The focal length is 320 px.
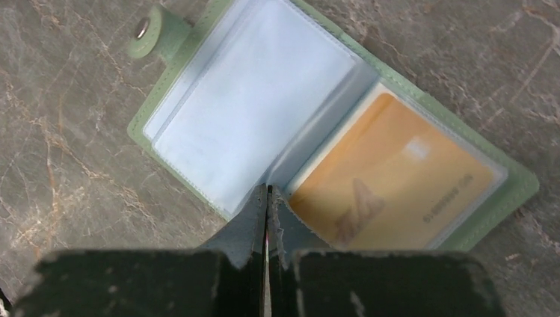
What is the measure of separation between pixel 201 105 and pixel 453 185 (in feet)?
0.377

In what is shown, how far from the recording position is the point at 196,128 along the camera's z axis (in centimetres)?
15.5

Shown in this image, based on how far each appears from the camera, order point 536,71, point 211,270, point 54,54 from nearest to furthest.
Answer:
point 211,270 → point 536,71 → point 54,54

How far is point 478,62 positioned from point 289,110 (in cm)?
8.1

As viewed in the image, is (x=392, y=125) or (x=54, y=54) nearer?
(x=392, y=125)

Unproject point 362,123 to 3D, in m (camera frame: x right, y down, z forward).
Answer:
(0.035, -0.015, 0.138)

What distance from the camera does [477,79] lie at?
0.136 meters

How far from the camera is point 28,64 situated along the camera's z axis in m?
0.180

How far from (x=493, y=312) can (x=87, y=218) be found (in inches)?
8.01

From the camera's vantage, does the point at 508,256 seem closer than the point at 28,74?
Yes

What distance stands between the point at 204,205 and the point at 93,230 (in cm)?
7.3

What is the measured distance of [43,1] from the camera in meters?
0.173

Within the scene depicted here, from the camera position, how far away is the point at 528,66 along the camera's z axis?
132mm

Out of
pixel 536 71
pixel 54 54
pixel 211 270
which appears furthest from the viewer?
pixel 54 54

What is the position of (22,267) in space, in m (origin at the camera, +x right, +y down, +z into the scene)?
(-0.163, 0.069, 0.198)

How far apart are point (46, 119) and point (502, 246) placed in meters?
0.243

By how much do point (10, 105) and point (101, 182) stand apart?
7.5 centimetres

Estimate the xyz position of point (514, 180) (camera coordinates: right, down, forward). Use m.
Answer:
(0.098, 0.009, 0.138)

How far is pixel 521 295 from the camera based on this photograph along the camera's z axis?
0.469ft

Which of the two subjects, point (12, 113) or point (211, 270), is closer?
point (211, 270)

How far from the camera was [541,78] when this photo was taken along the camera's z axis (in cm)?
13.1

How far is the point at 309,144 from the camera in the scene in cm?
14.4

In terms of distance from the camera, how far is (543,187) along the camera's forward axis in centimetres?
13.6
